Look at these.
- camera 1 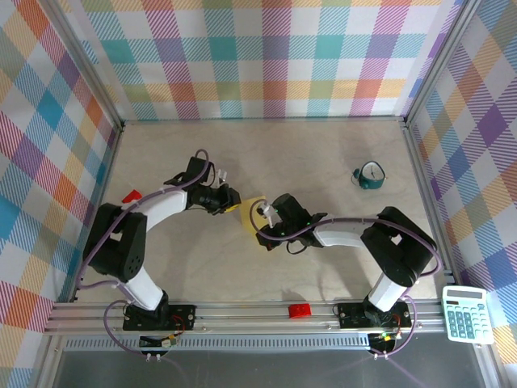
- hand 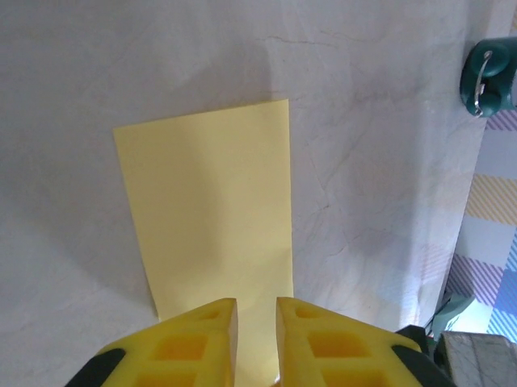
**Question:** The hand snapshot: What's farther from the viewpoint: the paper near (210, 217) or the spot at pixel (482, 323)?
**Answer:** the spot at pixel (482, 323)

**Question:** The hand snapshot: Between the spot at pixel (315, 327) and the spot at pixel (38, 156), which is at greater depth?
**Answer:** the spot at pixel (38, 156)

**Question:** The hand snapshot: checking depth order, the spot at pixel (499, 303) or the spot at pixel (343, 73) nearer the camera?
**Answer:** the spot at pixel (343, 73)

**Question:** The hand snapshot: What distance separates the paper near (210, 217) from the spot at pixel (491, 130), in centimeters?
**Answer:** about 67.6 cm

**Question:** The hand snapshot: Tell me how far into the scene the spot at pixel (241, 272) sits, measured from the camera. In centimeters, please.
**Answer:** about 18.8 cm

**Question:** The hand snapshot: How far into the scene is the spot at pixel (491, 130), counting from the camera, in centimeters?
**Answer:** about 61.2 cm

